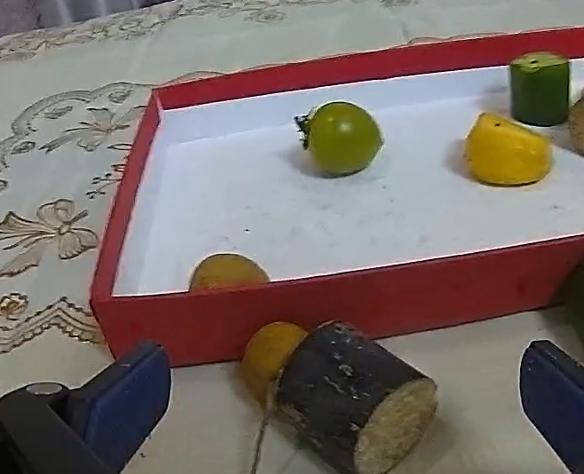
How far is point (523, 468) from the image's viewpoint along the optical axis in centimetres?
17.3

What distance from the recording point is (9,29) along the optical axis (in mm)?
1020

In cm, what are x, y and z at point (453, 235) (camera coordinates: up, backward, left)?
(0.0, -26.9, -6.6)

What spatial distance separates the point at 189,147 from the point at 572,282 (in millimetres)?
227

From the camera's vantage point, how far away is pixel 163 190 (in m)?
0.33

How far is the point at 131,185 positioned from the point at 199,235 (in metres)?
0.04

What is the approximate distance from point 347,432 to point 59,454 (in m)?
0.10

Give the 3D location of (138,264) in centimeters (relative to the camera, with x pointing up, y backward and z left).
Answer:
(-1.2, -27.4, 6.5)

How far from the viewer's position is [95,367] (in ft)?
0.77

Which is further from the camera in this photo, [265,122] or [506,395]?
[265,122]

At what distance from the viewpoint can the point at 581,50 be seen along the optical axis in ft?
1.20

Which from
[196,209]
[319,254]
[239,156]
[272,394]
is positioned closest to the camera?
[272,394]

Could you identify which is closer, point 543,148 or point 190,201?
point 543,148

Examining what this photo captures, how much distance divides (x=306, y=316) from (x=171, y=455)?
6.3cm

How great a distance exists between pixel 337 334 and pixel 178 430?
0.06m

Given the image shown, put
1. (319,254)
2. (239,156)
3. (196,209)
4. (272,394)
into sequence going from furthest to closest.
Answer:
1. (239,156)
2. (196,209)
3. (319,254)
4. (272,394)

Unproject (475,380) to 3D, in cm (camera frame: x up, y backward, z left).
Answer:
(-4.7, -20.5, -5.8)

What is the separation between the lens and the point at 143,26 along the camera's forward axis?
60.1cm

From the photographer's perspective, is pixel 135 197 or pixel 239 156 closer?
pixel 135 197

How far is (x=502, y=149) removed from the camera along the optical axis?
11.18 inches

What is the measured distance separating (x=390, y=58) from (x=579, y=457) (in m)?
0.30

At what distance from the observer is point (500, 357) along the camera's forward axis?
211 millimetres

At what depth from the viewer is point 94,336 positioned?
0.25m
